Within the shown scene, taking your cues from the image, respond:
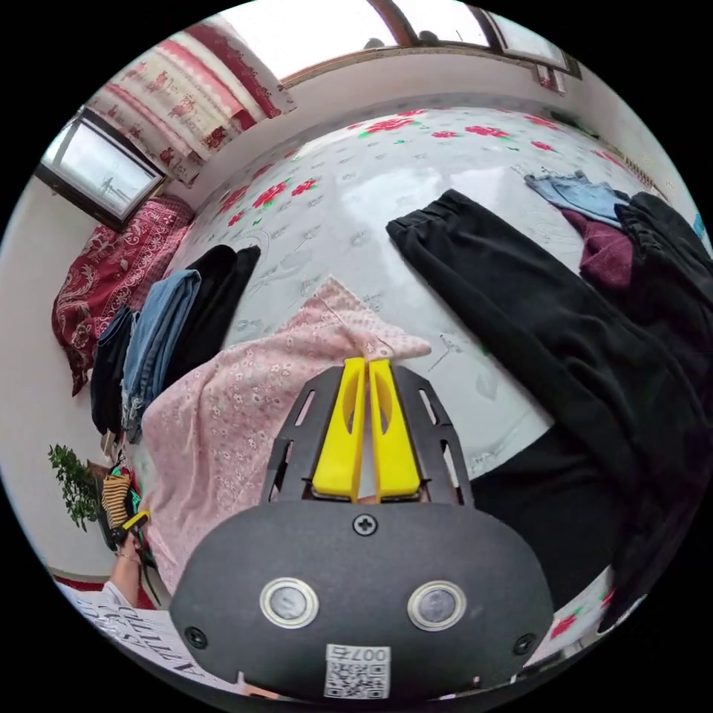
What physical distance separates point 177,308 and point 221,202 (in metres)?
1.02

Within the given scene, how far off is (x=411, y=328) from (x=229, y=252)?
15.62 inches

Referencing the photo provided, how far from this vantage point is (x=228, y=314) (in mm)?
371

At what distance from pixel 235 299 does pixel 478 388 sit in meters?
0.45

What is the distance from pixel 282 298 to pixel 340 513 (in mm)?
356

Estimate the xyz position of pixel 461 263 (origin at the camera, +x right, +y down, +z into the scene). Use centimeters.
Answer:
(13.5, -13.4, 23.6)

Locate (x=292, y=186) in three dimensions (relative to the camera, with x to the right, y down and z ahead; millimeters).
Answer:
(-210, -566, 499)

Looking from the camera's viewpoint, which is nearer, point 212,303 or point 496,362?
point 496,362

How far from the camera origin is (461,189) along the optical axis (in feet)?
0.91

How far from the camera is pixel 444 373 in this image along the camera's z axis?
0.22 metres

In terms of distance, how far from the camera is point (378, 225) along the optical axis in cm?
31.2

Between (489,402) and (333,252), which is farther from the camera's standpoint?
(333,252)

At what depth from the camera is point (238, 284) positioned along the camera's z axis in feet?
1.24

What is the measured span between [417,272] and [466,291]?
78mm

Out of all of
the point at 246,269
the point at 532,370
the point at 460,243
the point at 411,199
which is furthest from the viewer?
the point at 246,269

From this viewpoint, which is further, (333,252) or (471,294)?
(333,252)

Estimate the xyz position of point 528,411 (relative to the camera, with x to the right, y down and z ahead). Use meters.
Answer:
(0.179, 0.048, 0.174)

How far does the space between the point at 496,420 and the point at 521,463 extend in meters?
0.05

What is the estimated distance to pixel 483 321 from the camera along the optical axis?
0.663 feet

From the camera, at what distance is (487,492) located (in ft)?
0.53

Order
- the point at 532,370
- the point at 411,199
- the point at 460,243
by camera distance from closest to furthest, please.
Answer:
the point at 532,370, the point at 460,243, the point at 411,199

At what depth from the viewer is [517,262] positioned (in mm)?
207

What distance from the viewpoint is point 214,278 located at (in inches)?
13.31
